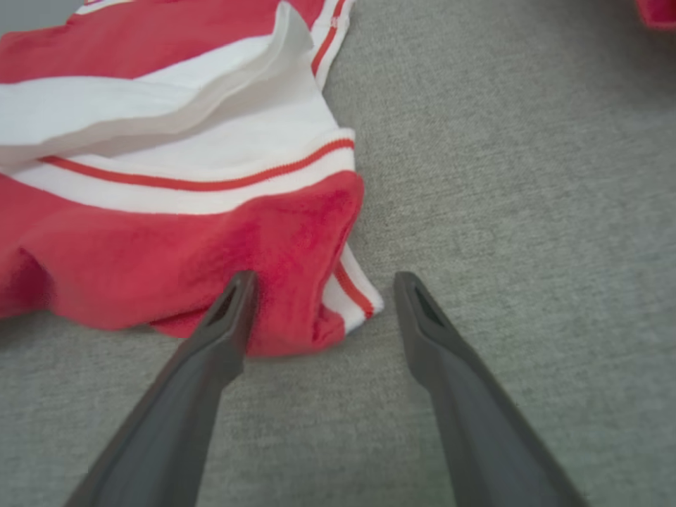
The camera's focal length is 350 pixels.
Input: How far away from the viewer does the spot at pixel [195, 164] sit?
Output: 11.7 cm
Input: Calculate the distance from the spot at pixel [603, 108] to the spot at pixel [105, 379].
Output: 18.1 cm
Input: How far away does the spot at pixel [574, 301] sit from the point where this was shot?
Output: 9.3 cm
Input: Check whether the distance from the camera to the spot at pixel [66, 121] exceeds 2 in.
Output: yes
